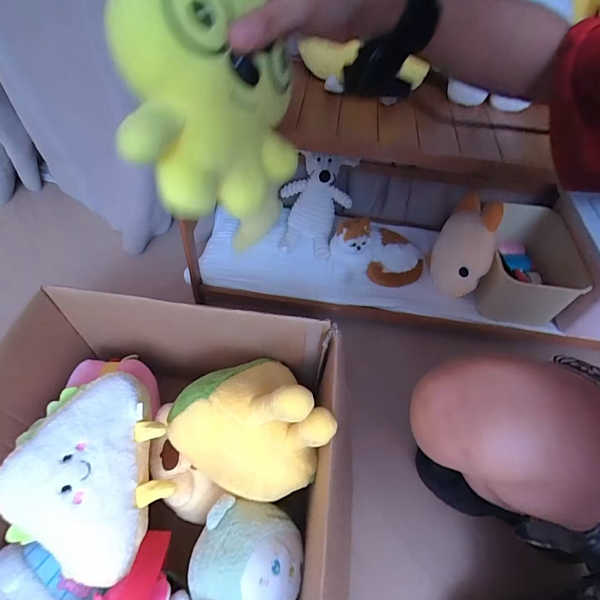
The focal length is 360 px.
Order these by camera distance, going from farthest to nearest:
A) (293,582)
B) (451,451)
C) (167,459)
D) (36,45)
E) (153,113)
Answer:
(36,45), (167,459), (293,582), (451,451), (153,113)

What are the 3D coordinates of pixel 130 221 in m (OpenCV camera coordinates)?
(-0.395, -0.184, 0.841)

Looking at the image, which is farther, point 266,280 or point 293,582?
point 266,280

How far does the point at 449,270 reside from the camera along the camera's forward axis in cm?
76.8

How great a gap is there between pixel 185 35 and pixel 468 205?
29.39 inches

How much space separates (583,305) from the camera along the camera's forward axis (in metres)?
0.693

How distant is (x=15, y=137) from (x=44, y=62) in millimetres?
280

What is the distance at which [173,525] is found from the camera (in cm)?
49.9

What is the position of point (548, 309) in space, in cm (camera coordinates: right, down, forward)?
(49.4, 2.0, 71.8)

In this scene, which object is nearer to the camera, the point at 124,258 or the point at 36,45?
the point at 36,45

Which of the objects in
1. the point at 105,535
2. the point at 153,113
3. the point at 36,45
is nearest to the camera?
the point at 153,113

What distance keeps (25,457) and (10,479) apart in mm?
23

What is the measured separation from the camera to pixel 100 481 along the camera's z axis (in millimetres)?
391

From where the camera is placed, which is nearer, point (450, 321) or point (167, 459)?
point (167, 459)

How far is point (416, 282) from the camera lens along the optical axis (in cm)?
81.1

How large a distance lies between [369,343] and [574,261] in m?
0.528

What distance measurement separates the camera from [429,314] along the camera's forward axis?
2.544 feet

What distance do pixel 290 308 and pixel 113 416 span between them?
41.0 cm

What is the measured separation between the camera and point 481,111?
2.016 feet

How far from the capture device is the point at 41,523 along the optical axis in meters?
0.376

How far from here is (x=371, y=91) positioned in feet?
1.131

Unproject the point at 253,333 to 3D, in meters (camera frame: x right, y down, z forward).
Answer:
(-0.069, 0.050, 0.532)

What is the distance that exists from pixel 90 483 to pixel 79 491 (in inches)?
0.46
